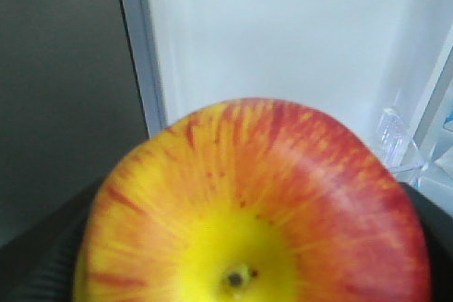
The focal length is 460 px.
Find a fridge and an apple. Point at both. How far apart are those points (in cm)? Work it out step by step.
Fridge: at (351, 5), depth ≈ 45.6 cm
Apple: at (254, 220), depth ≈ 8.8 cm
Offset across the image ≈ 15.2 cm
Depth offset = 45.6 - 8.8 = 36.8 cm
Total distance = √(offset across the image² + depth offset²) = √(15.2² + 36.8²) = 39.8 cm
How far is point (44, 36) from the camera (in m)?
1.50
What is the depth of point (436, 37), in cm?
48.7
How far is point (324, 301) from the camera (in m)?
0.08
